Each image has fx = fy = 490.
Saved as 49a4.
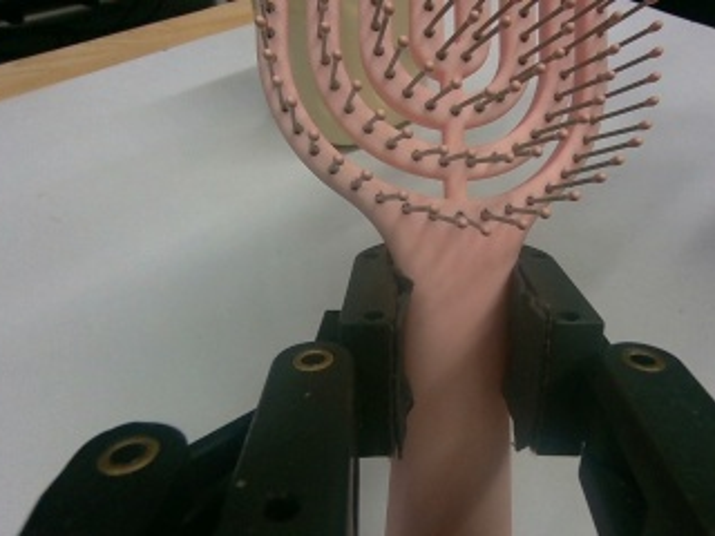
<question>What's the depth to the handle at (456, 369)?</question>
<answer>9.1 cm.</answer>
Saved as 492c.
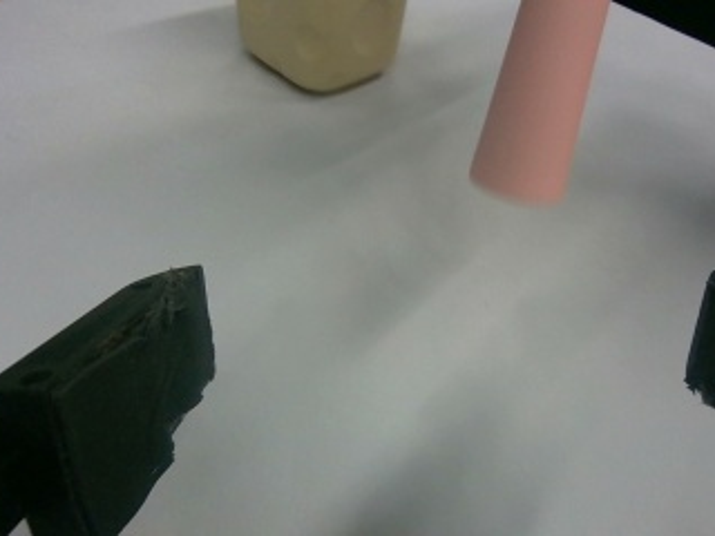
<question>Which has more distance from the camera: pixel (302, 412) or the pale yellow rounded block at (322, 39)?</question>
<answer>The pale yellow rounded block at (322, 39).</answer>
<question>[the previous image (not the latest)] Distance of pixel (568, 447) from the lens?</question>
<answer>7.5 cm.</answer>
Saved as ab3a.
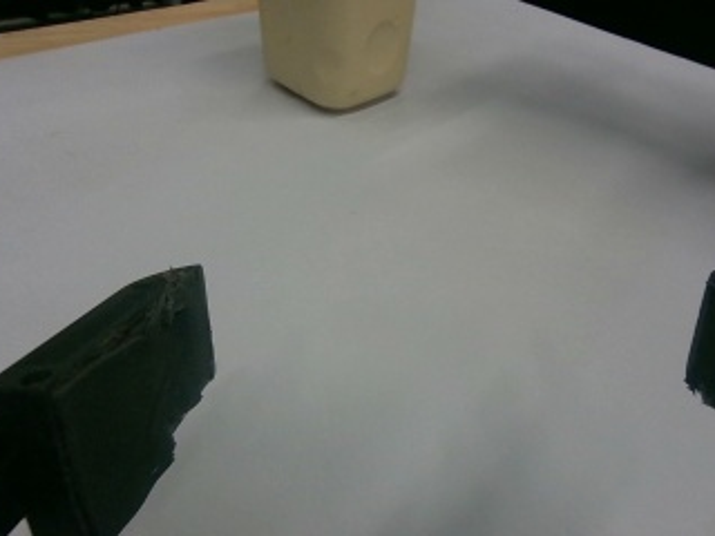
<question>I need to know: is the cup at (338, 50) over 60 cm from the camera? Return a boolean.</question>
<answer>False</answer>
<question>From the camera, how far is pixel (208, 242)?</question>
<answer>23.3 cm.</answer>
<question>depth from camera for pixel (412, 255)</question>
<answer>23.6 cm.</answer>
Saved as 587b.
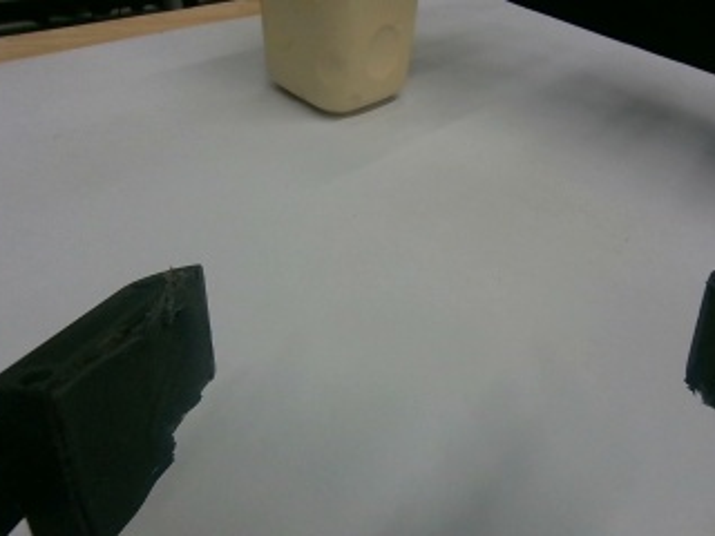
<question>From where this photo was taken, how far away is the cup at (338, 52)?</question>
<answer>29.6 cm.</answer>
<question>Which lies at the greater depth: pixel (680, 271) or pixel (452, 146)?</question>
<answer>Pixel (452, 146).</answer>
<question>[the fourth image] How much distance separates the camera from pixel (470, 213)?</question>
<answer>26.6 cm.</answer>
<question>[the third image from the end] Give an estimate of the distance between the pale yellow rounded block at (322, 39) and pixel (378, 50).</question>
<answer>4.6 cm.</answer>
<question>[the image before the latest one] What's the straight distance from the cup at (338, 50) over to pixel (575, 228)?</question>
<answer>17.6 cm.</answer>
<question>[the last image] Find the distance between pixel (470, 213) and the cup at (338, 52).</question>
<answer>12.8 cm.</answer>
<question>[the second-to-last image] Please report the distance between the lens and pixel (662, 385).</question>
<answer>19.0 cm.</answer>
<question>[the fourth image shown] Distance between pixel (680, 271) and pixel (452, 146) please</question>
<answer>15.7 cm.</answer>
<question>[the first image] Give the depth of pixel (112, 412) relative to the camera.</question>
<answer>18.8 cm.</answer>
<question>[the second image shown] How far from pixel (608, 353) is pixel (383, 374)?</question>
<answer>10.2 cm.</answer>
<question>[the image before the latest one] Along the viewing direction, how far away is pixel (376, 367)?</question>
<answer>18.9 cm.</answer>
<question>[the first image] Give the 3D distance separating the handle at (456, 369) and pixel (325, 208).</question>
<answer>18.1 cm.</answer>
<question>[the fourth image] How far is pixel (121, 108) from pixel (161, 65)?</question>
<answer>6.8 cm.</answer>
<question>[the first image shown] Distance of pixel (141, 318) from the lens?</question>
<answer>21.6 cm.</answer>
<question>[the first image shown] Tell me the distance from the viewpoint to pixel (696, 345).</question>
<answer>20.0 cm.</answer>
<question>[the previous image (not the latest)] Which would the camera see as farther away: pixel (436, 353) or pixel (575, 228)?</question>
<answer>Pixel (575, 228).</answer>
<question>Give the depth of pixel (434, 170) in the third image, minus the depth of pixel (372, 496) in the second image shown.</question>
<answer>13.3 cm.</answer>
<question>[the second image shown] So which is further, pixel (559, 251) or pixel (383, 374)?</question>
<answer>Pixel (559, 251).</answer>
